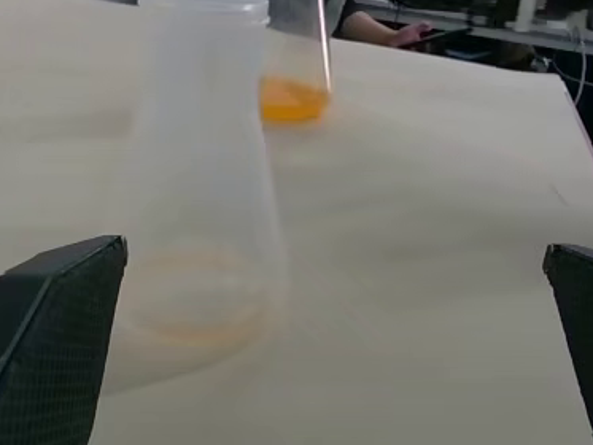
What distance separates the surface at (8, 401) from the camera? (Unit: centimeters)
Approximately 6.1 centimeters.

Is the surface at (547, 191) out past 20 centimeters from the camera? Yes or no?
Yes.

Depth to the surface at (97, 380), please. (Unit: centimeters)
The surface at (97, 380) sits about 8.8 centimeters away.

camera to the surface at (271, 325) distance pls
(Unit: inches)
About 10.1 inches.

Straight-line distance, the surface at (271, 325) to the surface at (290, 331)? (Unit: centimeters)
approx 0.8 centimeters

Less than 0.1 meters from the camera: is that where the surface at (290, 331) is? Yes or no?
No.

